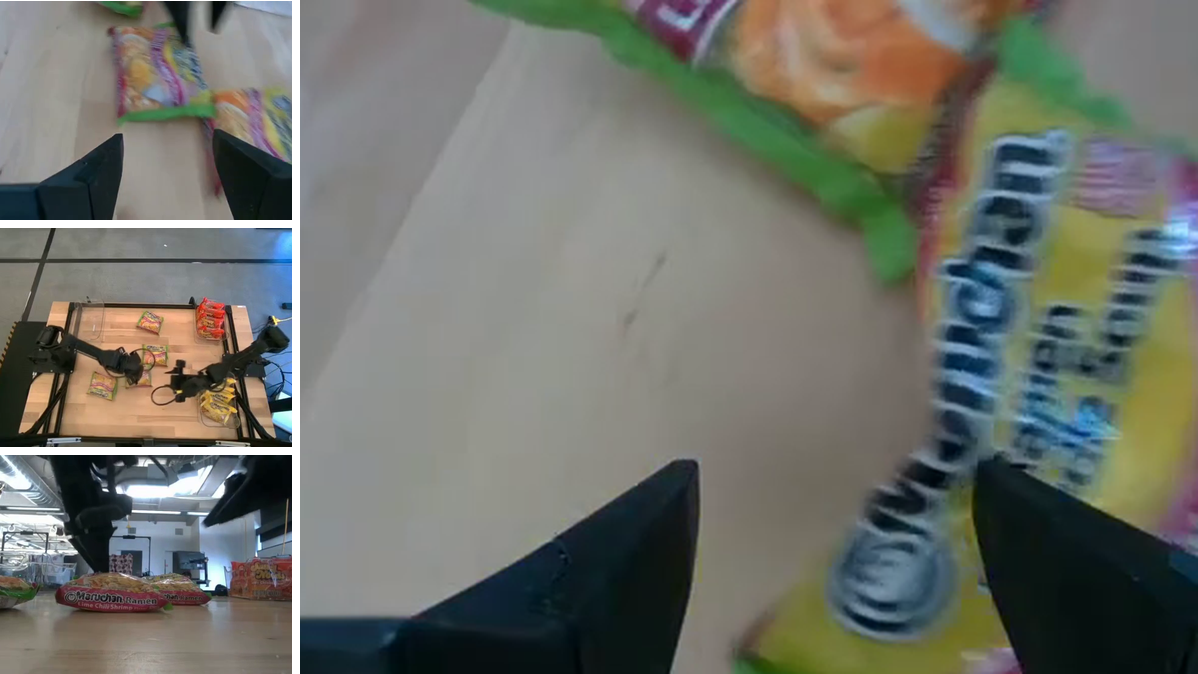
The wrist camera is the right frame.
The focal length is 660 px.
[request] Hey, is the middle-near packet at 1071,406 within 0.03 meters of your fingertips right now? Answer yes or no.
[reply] No.
